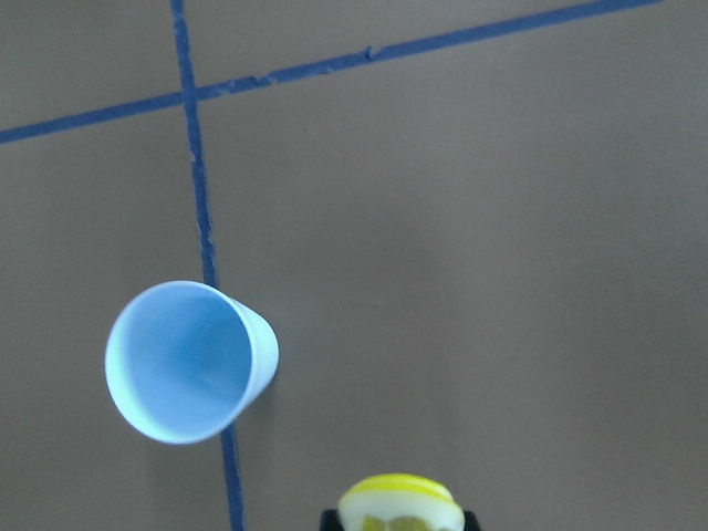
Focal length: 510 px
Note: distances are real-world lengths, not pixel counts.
Operator: Please estimate how far the spot at pixel (x=402, y=460) lies from the spot at pixel (x=17, y=38).
Robot: 41.2 centimetres.
Operator: Please estimate how far the spot at pixel (x=636, y=466) lies from the spot at pixel (x=660, y=384).
Robot: 5.0 centimetres.
Operator: Please estimate how far the spot at pixel (x=528, y=54) lies from the spot at pixel (x=100, y=212).
Robot: 31.0 centimetres.
Operator: Let me know the depth of the spot at pixel (x=17, y=38).
Robot: 38.3 centimetres.
Operator: For this image, determine the depth of the spot at pixel (x=406, y=91).
Robot: 34.2 centimetres.
Operator: depth from camera for the spot at pixel (x=660, y=384)
Robot: 30.0 centimetres.
Operator: Determine whether the spot at pixel (x=636, y=466) is positioned farther from the camera than the spot at pixel (x=100, y=212).
Robot: Nope.
Operator: Estimate how far from the lens the spot at pixel (x=528, y=54) is.
Robot: 33.5 centimetres.
